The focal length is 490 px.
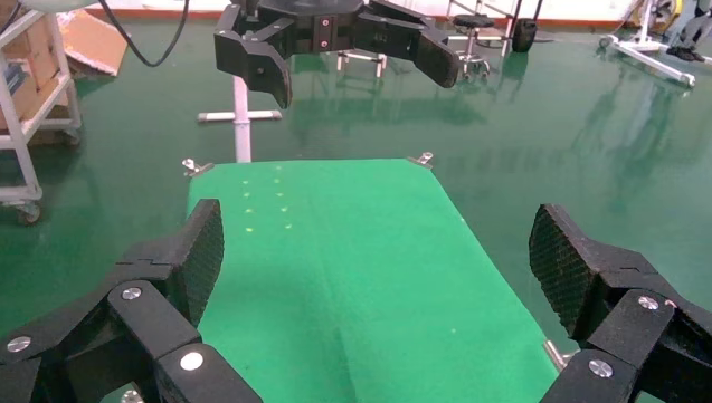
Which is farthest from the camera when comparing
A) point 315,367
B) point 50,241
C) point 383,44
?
point 50,241

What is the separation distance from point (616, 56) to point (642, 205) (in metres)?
2.666

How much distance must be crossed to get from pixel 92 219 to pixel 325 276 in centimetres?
159.2

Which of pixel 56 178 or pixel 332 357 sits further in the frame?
pixel 56 178

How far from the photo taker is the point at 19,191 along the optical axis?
1.976 metres

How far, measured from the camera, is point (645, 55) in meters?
4.586

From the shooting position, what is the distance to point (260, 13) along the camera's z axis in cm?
33.0

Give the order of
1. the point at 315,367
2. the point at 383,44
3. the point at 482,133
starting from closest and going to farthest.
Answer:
the point at 383,44
the point at 315,367
the point at 482,133

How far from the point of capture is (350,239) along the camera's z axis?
100.4cm

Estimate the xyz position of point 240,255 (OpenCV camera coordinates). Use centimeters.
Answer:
(-22.4, 10.4, 94.8)

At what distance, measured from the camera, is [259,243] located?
97.6 centimetres

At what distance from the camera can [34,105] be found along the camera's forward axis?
2052 millimetres

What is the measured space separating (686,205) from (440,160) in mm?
1277

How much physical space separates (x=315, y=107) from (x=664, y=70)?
119.42 inches

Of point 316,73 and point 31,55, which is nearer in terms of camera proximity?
point 31,55

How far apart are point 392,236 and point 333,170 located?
11.49 inches

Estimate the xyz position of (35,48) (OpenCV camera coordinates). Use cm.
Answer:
(-142.0, -67.8, 210.3)

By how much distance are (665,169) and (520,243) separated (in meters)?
1.275

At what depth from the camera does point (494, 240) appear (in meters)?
2.222

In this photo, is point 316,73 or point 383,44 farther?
point 316,73

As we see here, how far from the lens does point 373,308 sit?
847 millimetres

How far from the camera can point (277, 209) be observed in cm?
107.8

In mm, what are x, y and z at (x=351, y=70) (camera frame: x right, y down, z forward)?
(-38, -1093, 4043)
